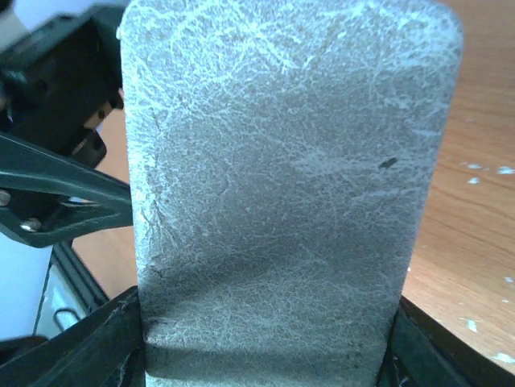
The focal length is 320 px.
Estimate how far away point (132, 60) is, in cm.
6.3
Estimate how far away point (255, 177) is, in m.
0.07
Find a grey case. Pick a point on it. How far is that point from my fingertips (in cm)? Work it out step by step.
Where the fingertips would meet: pixel (262, 299), depth ~ 9.6 cm
Grey case: pixel (286, 118), depth ~ 6.5 cm
Ahead = object depth - fingertip depth = 6.5 - 9.6 = -3.1 cm
Right of the fingertips ~ 0.5 cm
Down from the fingertips ~ -4.8 cm
Total distance = sqrt(ahead**2 + right**2 + down**2) = sqrt((-3.1)**2 + 0.5**2 + (-4.8)**2) = 5.7 cm
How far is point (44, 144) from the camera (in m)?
0.16
